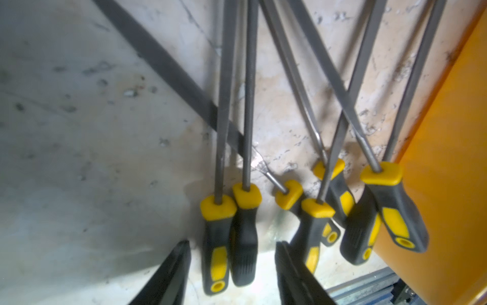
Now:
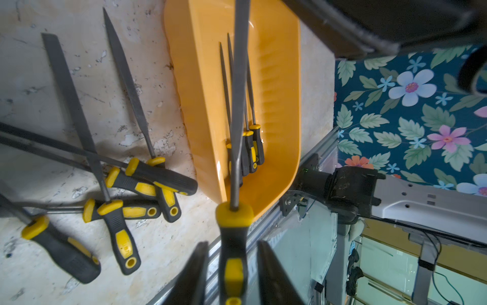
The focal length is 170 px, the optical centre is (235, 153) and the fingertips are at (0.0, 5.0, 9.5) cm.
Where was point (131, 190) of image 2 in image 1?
[334, 196]
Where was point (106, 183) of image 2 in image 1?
[331, 175]
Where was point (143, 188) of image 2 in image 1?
[345, 201]
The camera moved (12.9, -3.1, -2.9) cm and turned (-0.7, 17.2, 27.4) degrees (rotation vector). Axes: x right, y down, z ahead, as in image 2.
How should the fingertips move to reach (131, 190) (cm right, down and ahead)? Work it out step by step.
In image 1: (334, 196)
Lens distortion: small
With the camera's turn undone = (334, 196) rotated by (0.7, -17.2, -27.4) degrees = (283, 156)
Parallax in x = 283 - 131 = 152 px
Pixels from centre = 283 - 235 = 48 px
Depth = (focal length * move right - pixels from centre * move ahead) / parallax = (170 * 12.9 - 48 * (-2.9)) / 152 = (2193 - (-139.2)) / 152 = 2332.2 / 152 = 15.3 cm
Right of the camera: about -9.4 cm
Down from the camera: about 3.1 cm
Offset = (right, down, depth) - fingertips = (-9.4, 3.1, 15.3) - (0.0, 5.0, 9.5) = (-9.4, -1.9, 5.8) cm
Between the fingers? no
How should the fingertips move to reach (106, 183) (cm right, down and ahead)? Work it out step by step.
In image 1: (331, 175)
Lens distortion: small
With the camera's turn undone = (331, 175) rotated by (0.7, -17.2, -27.4) degrees = (272, 140)
Parallax in x = 272 - 106 = 166 px
Pixels from centre = 272 - 235 = 37 px
Depth = (focal length * move right - pixels from centre * move ahead) / parallax = (170 * 12.9 - 37 * (-2.9)) / 166 = (2193 - (-107.3)) / 166 = 2300.3 / 166 = 13.9 cm
Right of the camera: about -10.6 cm
Down from the camera: about 2.3 cm
Offset = (right, down, depth) - fingertips = (-10.6, 2.3, 13.9) - (0.0, 5.0, 9.5) = (-10.6, -2.7, 4.4) cm
Between the fingers? no
